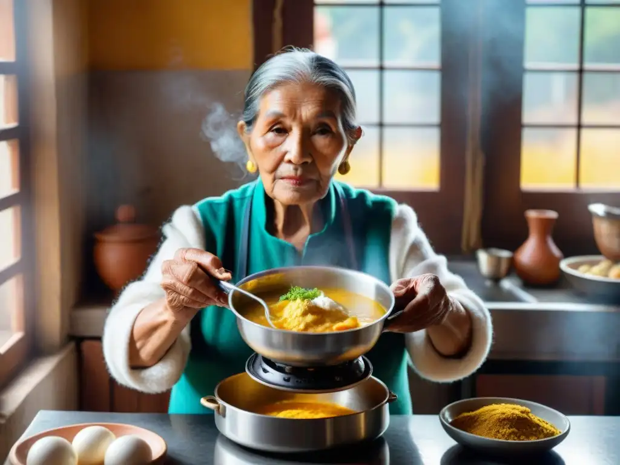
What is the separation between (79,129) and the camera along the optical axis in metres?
3.21

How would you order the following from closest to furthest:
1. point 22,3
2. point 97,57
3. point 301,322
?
point 301,322 → point 22,3 → point 97,57

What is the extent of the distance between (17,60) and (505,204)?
216cm

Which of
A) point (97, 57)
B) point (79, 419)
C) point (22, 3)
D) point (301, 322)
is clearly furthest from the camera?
point (97, 57)

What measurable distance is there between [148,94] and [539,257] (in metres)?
1.80

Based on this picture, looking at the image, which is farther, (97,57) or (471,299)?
(97,57)

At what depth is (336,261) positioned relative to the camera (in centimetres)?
218

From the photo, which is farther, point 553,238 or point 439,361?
point 553,238

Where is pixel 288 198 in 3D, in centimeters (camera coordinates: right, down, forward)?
(-5, -8, 195)

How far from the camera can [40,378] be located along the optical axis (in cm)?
273

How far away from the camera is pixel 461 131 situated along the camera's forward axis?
3561mm

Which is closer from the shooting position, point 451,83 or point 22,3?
point 22,3

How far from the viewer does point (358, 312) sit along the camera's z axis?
162 cm

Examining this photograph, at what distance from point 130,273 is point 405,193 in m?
1.29

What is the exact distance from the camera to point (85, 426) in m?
1.63

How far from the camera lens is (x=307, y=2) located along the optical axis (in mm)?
3434

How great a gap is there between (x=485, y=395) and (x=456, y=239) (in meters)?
0.81

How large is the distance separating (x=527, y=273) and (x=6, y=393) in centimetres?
210

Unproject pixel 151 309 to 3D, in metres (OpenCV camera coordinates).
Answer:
(-0.39, 0.19, 1.93)

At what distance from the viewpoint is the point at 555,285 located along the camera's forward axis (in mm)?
3355

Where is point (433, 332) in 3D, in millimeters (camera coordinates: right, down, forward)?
(317, 258, 2008)

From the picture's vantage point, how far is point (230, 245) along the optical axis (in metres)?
2.17

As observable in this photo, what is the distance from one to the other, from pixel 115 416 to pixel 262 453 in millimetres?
415
